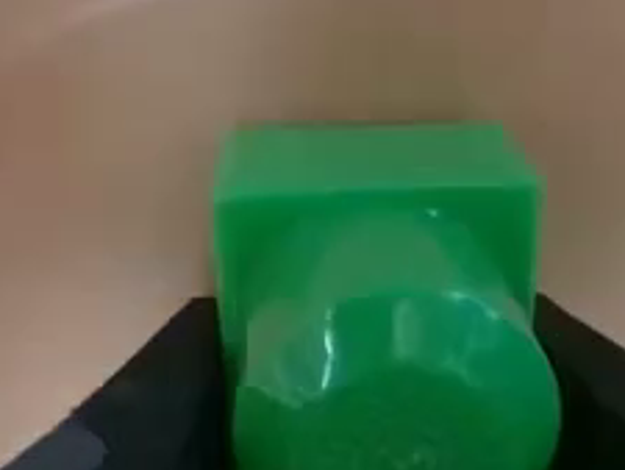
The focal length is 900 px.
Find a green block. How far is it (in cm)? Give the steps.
Location: (370, 343)
Edge pixels: (229, 399), (559, 399)
Span in pixels = 559 - 229 = 330 px
Physical span: about 2.7 cm
Depth = focal length * physical span / span in pixels = 900 * 2.7 / 330 = 7.4 cm
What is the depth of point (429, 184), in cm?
8.9
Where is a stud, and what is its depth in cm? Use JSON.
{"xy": [390, 404], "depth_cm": 7.0}
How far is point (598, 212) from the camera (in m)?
0.124
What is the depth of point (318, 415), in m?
0.070
